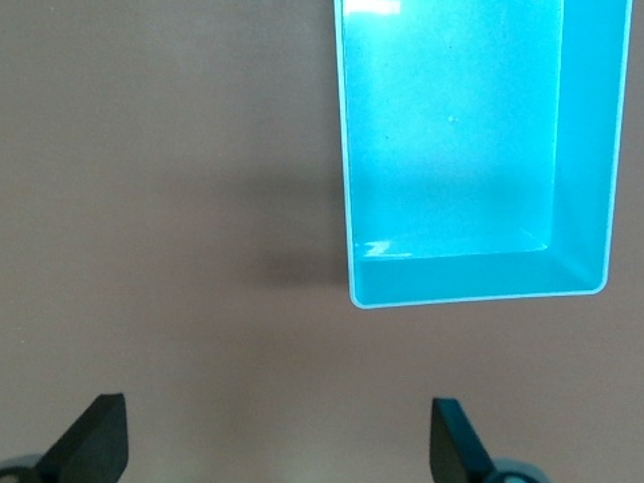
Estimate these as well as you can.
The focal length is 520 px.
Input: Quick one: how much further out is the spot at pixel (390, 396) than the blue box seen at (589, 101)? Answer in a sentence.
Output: Relative to the blue box seen at (589, 101), the spot at pixel (390, 396) is further back by 15.3 centimeters.
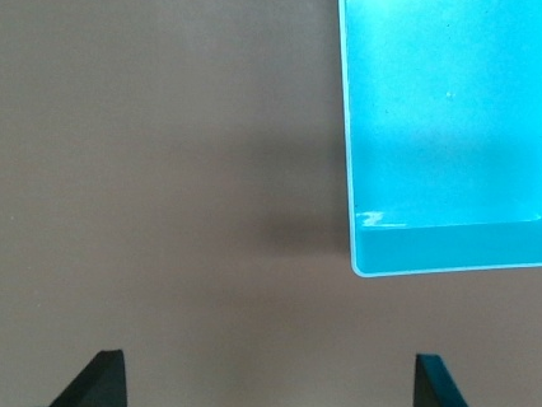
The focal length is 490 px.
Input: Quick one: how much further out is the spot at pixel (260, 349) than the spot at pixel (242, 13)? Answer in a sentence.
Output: Relative to the spot at pixel (242, 13), the spot at pixel (260, 349) is further back by 11.6 centimeters.
